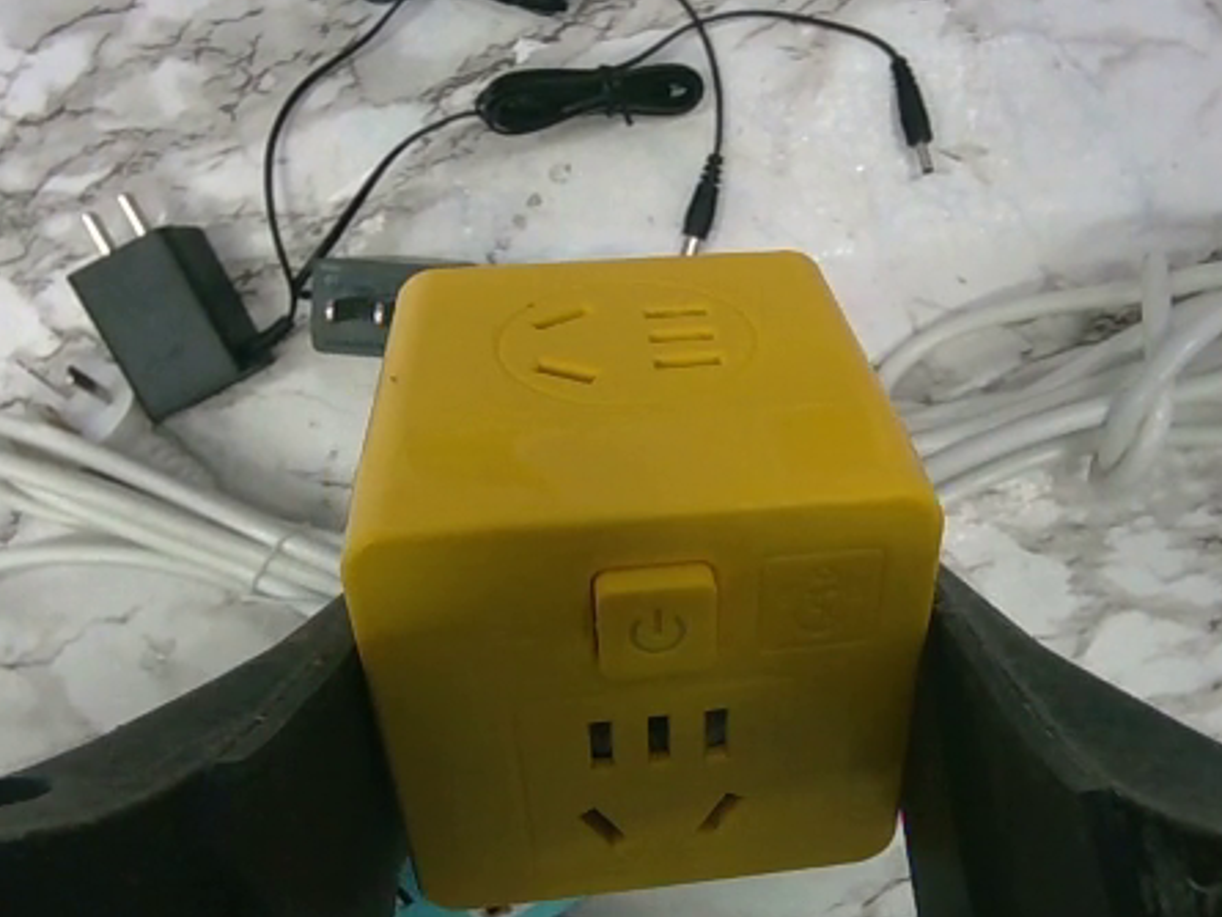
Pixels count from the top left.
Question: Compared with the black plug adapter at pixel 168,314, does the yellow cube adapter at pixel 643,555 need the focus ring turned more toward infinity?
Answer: no

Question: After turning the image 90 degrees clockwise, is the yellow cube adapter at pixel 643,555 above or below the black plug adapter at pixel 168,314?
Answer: below

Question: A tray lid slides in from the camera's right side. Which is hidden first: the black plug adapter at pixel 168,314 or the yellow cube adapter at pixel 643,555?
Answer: the yellow cube adapter

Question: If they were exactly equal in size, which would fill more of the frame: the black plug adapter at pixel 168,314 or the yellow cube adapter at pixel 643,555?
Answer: the yellow cube adapter

